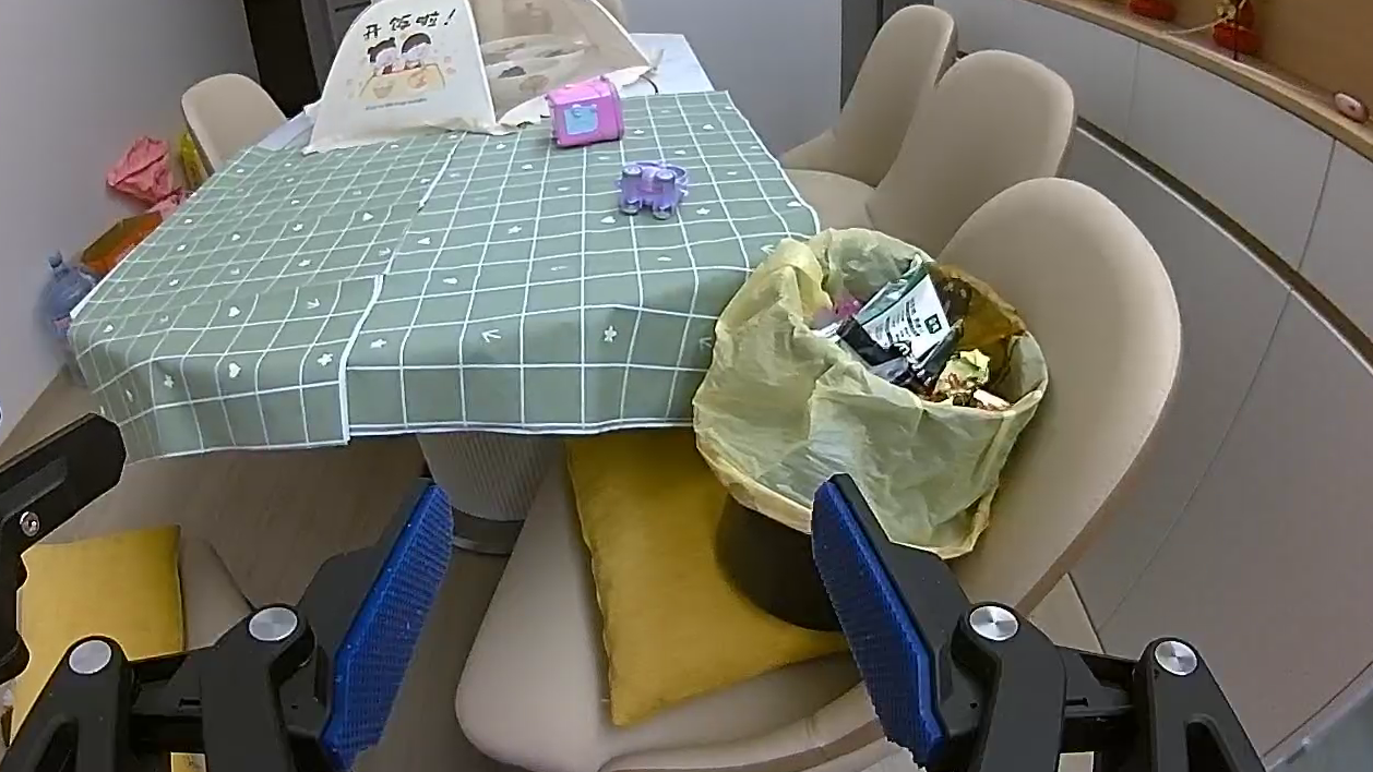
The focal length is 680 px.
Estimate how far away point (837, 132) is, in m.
1.60
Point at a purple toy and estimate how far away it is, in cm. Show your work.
Location: (657, 189)
Opposite edges: (619, 183), (685, 193)
Span in pixels = √((685 − 619)² + (193 − 183)²) = 67 px
Actual span ≈ 6.9 cm
Depth = focal length × actual span / span in pixels = 680 × 6.9 / 67 = 70.0 cm
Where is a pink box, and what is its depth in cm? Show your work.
Location: (584, 110)
Opposite edges: (551, 117), (620, 106)
Span in pixels = √((620 − 551)² + (117 − 106)²) = 70 px
Actual span ≈ 9.3 cm
Depth = focal length × actual span / span in pixels = 680 × 9.3 / 70 = 90.3 cm
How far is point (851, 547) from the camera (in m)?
0.10
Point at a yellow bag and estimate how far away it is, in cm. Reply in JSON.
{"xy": [790, 411], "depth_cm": 41.3}
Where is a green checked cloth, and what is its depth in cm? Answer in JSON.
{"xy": [426, 282], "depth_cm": 62.1}
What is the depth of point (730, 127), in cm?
93.1
